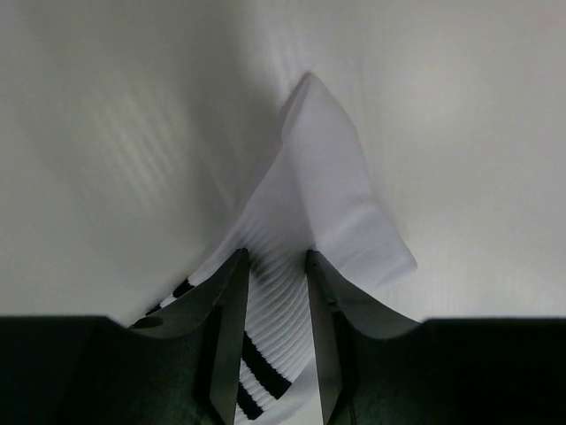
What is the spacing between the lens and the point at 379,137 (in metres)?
0.14

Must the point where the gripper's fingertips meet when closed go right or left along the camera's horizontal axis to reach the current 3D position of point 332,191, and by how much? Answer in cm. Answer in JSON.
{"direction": "right", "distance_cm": 2.2}

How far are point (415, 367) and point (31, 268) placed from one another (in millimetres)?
153

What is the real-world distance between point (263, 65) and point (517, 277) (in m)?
0.18

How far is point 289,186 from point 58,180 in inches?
3.39

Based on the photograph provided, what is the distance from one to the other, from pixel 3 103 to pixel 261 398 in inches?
6.25

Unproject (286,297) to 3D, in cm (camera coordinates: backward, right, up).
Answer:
(-15.3, 0.1, -3.6)

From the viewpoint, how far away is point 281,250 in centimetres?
14.7

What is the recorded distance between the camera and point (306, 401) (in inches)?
7.87

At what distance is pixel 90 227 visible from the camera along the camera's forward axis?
0.446 ft

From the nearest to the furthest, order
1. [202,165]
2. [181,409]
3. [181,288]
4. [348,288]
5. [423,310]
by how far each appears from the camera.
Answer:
[181,409] < [348,288] < [202,165] < [181,288] < [423,310]

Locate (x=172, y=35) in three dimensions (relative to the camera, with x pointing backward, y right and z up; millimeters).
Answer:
(-112, -37, 59)

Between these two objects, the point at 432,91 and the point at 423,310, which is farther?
the point at 423,310

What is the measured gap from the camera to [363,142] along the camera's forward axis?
0.457ft

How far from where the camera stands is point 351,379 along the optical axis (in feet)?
0.24

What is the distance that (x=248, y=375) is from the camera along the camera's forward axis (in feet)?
0.53

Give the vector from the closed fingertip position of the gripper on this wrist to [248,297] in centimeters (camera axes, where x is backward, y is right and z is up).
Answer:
(-0.3, -1.4, -1.7)

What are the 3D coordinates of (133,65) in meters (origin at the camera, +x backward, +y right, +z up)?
(-0.114, -0.050, 0.050)

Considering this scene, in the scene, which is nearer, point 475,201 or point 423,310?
point 475,201

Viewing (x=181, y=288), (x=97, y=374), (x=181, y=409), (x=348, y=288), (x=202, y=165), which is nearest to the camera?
(x=97, y=374)

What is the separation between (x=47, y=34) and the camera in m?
0.11

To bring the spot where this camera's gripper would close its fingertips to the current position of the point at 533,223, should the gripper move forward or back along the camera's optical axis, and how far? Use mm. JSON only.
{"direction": "forward", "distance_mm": 25}

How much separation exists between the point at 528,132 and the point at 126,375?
6.92 inches

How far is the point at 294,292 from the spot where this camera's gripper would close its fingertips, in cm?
1.6

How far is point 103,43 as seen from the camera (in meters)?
0.11

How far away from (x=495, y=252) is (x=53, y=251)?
208 millimetres
